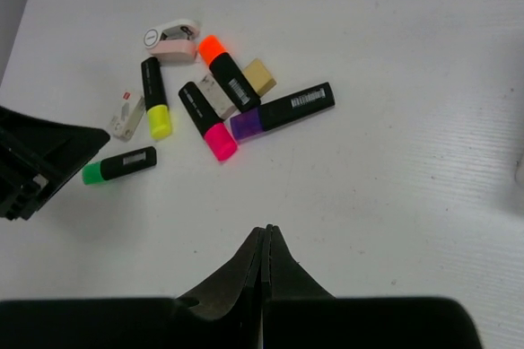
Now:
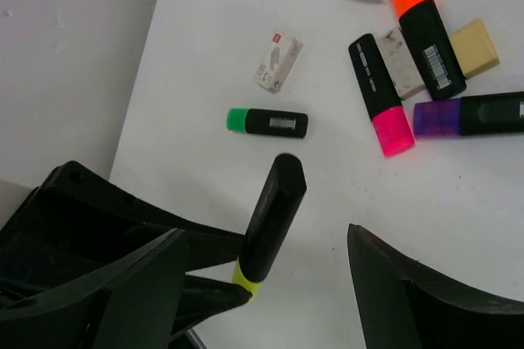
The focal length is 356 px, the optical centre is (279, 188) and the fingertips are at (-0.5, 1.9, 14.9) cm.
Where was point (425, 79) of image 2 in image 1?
[234, 101]
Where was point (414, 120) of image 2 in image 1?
[233, 129]
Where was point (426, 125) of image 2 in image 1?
[241, 130]
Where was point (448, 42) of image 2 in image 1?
[242, 75]
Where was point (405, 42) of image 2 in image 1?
[215, 81]
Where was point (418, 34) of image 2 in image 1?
[222, 74]
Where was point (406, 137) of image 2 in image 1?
[229, 143]
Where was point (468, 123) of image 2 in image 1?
[266, 120]
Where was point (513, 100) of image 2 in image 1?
[286, 99]
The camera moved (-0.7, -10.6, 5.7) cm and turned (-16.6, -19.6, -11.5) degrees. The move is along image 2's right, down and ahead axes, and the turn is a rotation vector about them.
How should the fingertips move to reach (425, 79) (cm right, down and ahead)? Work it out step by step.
Match in image 1: (234, 101)
Lens distortion: small
Corrected for the turn = (234, 101) rotated by (16.6, 19.6, 11.5) degrees = (393, -20)
Disparity in y = -20 - 79 = -99 px
Pixels from centre = -20 - 188 = -208 px
Depth = (focal length · move down - pixels from centre · move ahead) / disparity = (356 · (-10.6) - (-208) · 5.7) / (-99) = (-3773.6 - (-1185.6)) / (-99) = -2588 / (-99) = 26.1 cm
Right of the camera = (x - centre x) · depth / focal length = (425 - 279) · 26.1 / 356 = 10.7 cm
Down from the camera = (y - centre y) · depth / focal length = (79 - 188) · 26.1 / 356 = -8.0 cm
From the fingertips = (right, down, depth) - fingertips = (10.7, -8.0, 26.1) - (-0.5, 1.9, 14.9) = (11.2, -9.9, 11.2) cm
Would the fingertips close on that exact spot? no
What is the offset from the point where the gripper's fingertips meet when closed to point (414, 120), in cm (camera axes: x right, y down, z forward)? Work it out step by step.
Match in image 1: (233, 129)
Lens distortion: small
Corrected for the turn = (233, 129) rotated by (16.6, 19.6, 11.5) degrees = (384, 15)
Disparity in y = 15 - 120 = -105 px
Pixels from centre = 15 - 188 = -173 px
Depth = (focal length · move down - pixels from centre · move ahead) / disparity = (356 · (-10.6) - (-173) · 5.7) / (-105) = (-3773.6 - (-986.1)) / (-105) = -2787.5 / (-105) = 26.5 cm
Right of the camera = (x - centre x) · depth / focal length = (414 - 279) · 26.5 / 356 = 10.0 cm
Down from the camera = (y - centre y) · depth / focal length = (120 - 188) · 26.5 / 356 = -5.1 cm
From the fingertips = (right, down, depth) - fingertips = (10.0, -5.1, 26.5) - (-0.5, 1.9, 14.9) = (10.5, -7.0, 11.6) cm
Would the fingertips close on that exact spot? no
